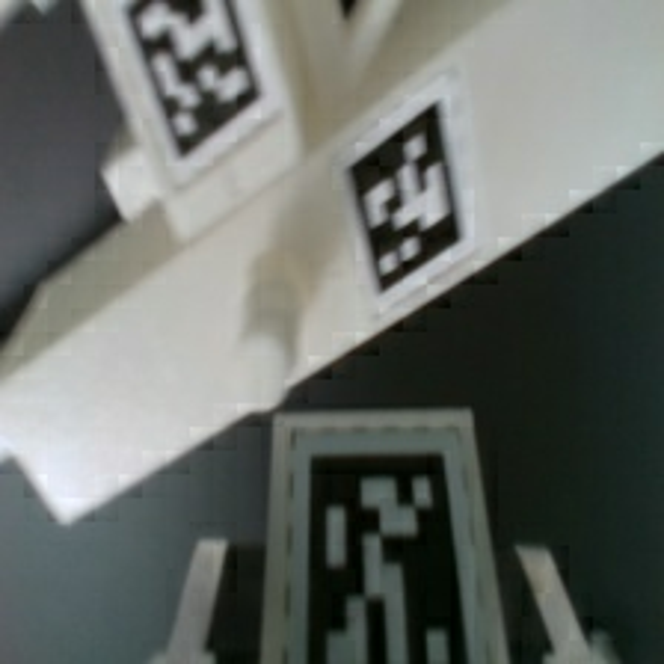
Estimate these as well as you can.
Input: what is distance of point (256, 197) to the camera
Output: Approximately 10.1cm.
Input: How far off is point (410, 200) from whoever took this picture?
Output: Approximately 10.1cm.
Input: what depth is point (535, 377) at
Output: Approximately 24.4cm.
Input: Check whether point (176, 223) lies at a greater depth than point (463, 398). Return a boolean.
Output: False
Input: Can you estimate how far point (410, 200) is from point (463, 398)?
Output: Approximately 16.0cm.
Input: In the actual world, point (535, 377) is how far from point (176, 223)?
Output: Approximately 19.9cm.
